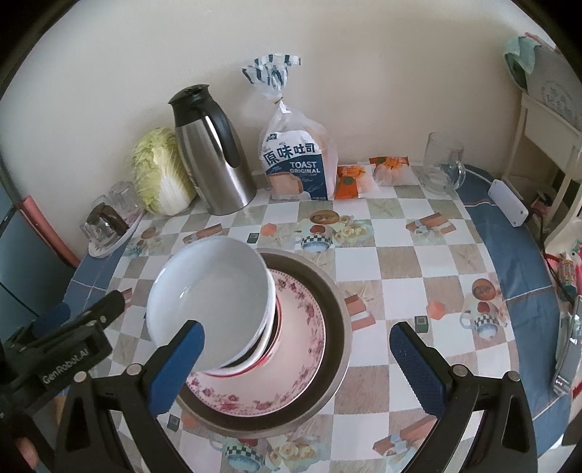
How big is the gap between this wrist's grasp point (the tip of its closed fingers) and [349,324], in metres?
0.114

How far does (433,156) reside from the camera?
0.374 m

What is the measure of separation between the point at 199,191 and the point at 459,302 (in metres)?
0.515

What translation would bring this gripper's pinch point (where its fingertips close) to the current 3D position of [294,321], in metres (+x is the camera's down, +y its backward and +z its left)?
(0.041, -0.132, 0.002)

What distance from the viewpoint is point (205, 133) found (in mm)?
337

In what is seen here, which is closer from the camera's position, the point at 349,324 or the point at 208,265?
the point at 208,265

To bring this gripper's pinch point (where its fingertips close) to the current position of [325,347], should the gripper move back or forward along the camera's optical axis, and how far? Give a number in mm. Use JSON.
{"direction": "forward", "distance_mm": 87}

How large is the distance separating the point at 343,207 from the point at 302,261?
18.4cm

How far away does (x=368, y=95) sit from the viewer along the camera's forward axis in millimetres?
371

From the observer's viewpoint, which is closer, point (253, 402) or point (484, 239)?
point (253, 402)

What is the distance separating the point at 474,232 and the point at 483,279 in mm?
106

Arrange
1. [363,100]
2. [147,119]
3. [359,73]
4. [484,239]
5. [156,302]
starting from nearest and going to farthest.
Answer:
[156,302] → [484,239] → [359,73] → [363,100] → [147,119]

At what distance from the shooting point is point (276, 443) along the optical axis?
19.8cm

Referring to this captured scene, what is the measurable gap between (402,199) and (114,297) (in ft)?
1.544

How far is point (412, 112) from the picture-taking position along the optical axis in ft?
1.245

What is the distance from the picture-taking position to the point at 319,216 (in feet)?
1.338

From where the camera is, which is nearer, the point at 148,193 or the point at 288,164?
the point at 288,164

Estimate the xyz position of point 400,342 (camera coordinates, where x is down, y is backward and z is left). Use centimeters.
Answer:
(4.1, -9.3, -5.1)

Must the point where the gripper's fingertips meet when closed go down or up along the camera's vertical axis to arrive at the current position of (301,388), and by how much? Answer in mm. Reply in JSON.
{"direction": "down", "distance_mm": 93}

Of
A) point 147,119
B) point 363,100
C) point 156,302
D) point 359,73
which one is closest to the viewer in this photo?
point 156,302

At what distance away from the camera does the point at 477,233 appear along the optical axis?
12.62 inches

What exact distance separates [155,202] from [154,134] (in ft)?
0.515

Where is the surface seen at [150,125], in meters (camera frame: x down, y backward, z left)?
(-0.355, -0.433, 0.390)

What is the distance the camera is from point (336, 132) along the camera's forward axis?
17.87 inches

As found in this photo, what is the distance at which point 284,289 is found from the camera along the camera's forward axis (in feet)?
0.910

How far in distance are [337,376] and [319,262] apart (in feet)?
0.620

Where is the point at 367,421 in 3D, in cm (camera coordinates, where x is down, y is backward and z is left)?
(19.3, -19.8, -8.5)
